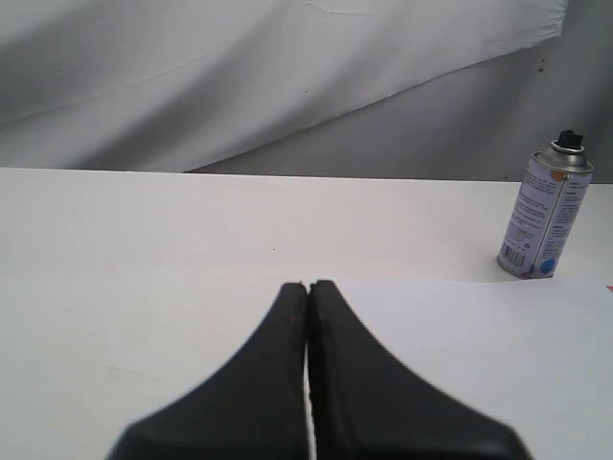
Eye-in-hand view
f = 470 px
Query: Please tell me how long the spray can seen at x=547, y=210 is. (in mm)
Result: 167 mm
Query: between the paper seen at x=478, y=345 and the spray can seen at x=547, y=210 which is further from camera
Result: The spray can
Query: how far the spray can seen at x=547, y=210 from the paper seen at x=478, y=345
(in mm)
Result: 167 mm
